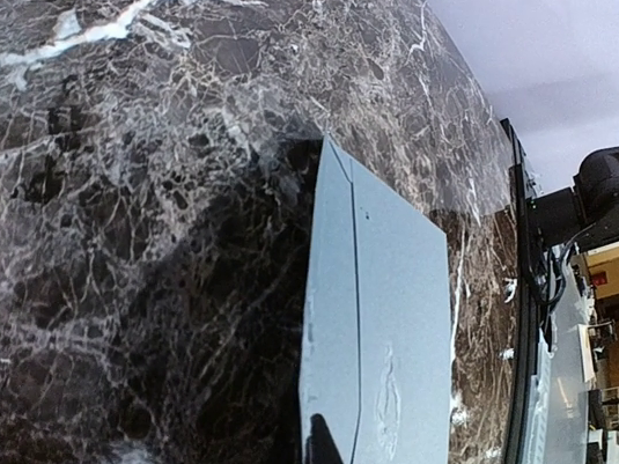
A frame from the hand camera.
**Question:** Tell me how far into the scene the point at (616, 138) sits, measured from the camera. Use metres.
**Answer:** From where the picture was taken, the point at (616, 138) is about 0.526 metres away.

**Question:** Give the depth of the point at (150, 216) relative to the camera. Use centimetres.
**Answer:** The distance between the lens and the point at (150, 216) is 10.2 centimetres.

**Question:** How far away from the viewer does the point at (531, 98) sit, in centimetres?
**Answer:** Along the camera's viewing axis, the point at (531, 98) is 53.6 centimetres out.

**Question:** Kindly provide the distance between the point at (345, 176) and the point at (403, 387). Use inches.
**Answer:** From the point at (345, 176) to the point at (403, 387) it is 3.7 inches.

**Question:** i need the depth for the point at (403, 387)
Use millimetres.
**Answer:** In camera coordinates, the point at (403, 387) has a depth of 160 millimetres.

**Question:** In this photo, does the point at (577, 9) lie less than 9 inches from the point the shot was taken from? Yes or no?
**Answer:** no

